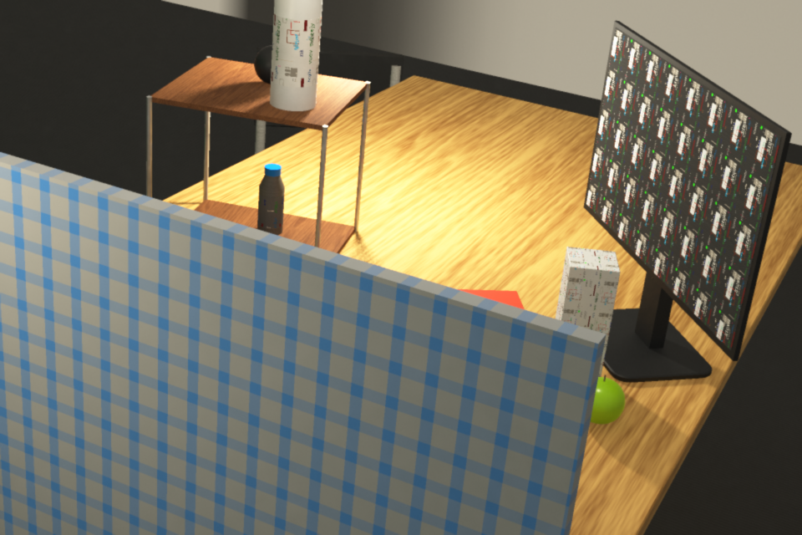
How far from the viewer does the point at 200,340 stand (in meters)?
1.19

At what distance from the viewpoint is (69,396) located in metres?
1.31

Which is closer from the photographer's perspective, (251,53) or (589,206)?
(589,206)

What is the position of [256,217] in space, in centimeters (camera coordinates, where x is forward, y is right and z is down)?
(229.8, -26.8, -9.2)

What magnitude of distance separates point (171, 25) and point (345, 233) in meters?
4.84

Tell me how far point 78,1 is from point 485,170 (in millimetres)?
5042

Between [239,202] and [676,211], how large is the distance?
35.28 inches

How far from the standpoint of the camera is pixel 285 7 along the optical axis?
6.360ft

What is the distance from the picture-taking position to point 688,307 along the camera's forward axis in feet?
5.97

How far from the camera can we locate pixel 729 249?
1.70m

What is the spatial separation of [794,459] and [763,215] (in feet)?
6.42

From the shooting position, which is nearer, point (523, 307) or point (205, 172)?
point (523, 307)

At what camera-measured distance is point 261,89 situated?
2096mm

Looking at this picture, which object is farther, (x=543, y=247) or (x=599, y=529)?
(x=543, y=247)

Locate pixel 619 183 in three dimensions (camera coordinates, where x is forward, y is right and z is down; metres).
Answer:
(2.029, 0.358, -0.138)

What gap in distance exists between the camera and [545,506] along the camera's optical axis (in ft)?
3.54

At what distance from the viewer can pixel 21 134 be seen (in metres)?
5.09

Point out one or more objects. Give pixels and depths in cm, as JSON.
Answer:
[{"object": "monitor", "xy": [680, 205], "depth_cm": 183.4}]
